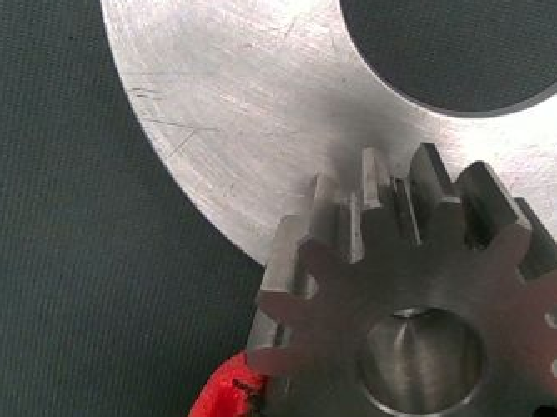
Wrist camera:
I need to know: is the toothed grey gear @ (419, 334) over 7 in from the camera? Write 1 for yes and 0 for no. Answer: 0
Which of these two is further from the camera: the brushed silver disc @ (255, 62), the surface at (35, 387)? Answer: surface at (35, 387)
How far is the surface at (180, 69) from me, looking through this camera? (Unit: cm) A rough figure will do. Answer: 12
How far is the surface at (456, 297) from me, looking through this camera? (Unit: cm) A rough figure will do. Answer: 7
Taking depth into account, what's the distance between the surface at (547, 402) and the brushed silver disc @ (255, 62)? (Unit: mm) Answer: 73
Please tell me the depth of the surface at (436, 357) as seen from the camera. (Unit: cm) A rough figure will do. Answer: 8
